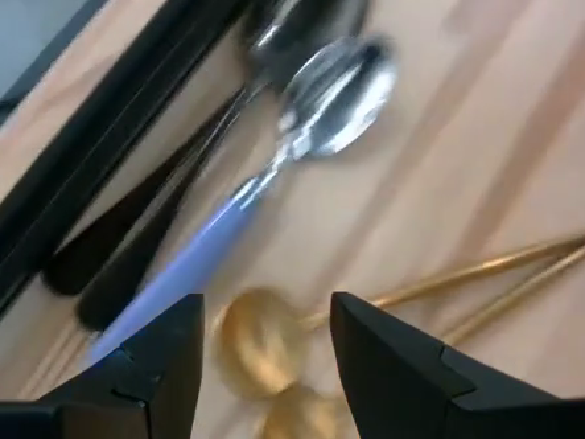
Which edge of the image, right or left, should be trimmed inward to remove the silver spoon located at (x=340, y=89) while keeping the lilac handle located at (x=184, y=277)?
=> right
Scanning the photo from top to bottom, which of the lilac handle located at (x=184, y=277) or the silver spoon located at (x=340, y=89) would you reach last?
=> the lilac handle
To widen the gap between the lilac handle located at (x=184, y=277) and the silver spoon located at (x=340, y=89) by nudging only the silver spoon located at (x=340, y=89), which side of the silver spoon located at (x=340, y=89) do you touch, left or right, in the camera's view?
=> left
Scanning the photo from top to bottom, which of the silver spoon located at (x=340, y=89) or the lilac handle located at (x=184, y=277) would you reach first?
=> the silver spoon
